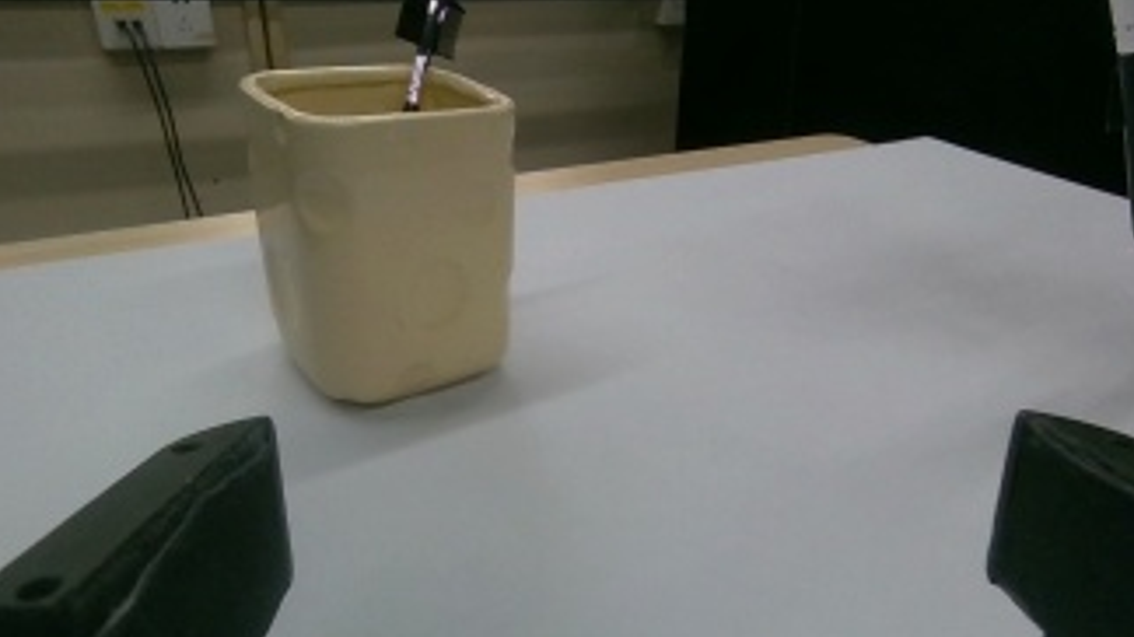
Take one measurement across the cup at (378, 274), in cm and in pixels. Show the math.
Real size ≈ 13.4 cm
Endpoints: (378, 68), (378, 400)
Size in pixels = 400 - 68 = 332 px
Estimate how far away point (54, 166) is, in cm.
124.8
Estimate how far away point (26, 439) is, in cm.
26.7
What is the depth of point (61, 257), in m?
0.438
